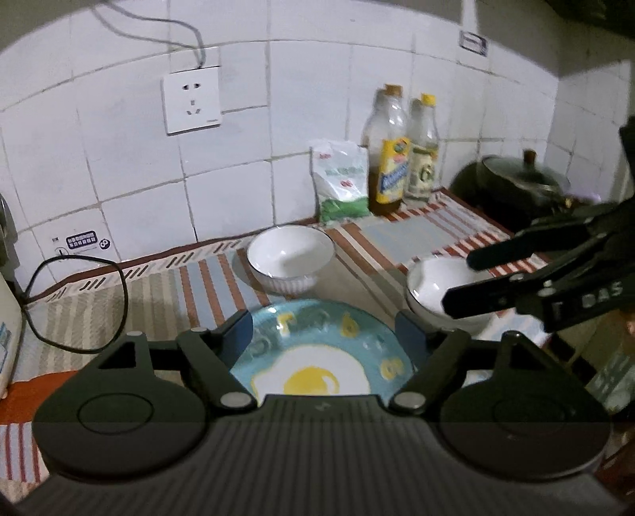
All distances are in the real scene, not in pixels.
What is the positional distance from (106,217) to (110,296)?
0.130 m

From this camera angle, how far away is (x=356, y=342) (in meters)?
0.312

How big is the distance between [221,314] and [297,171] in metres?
0.290

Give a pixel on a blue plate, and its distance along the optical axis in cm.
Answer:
(310, 376), 28.2 cm

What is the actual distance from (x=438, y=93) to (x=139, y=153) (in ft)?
2.034

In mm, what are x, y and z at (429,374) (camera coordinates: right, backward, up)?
(29, -71, -35)

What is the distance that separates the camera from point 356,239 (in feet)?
1.724

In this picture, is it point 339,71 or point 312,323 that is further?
point 339,71

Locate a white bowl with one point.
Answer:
(289, 254)

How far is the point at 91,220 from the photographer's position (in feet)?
1.252

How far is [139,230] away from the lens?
1.440 feet

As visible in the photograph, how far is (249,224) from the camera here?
541 mm

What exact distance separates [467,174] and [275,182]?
1.764ft

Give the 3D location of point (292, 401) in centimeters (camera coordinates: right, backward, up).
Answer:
(-0.6, -6.0, -3.5)

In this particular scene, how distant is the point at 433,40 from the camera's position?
49.1 cm

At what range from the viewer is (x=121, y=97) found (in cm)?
31.5

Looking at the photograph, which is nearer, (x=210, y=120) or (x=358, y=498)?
(x=358, y=498)

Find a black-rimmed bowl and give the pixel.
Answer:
[432, 286]

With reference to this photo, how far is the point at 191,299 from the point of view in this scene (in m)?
0.395

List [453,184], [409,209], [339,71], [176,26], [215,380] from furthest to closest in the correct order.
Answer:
[453,184] → [409,209] → [339,71] → [176,26] → [215,380]

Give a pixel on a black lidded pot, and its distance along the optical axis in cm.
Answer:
[516, 186], 55.6 cm
